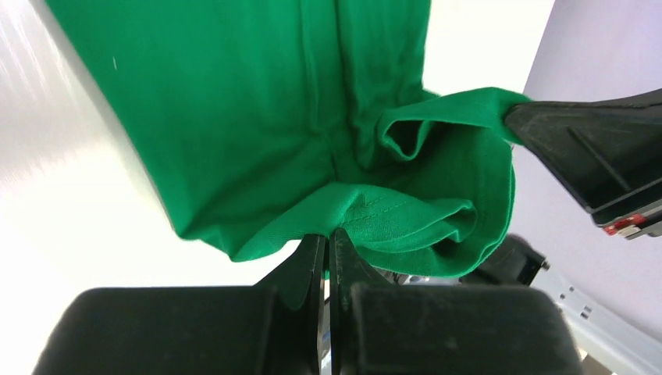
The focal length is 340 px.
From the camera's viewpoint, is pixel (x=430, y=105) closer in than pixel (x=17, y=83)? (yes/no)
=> no
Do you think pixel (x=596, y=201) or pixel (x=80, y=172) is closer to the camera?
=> pixel (x=80, y=172)
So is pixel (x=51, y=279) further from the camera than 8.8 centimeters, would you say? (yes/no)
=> yes
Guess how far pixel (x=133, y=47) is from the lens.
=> 14.2 centimeters
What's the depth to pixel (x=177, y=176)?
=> 17.9 centimeters
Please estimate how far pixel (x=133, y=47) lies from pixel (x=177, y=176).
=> 6.6 centimeters
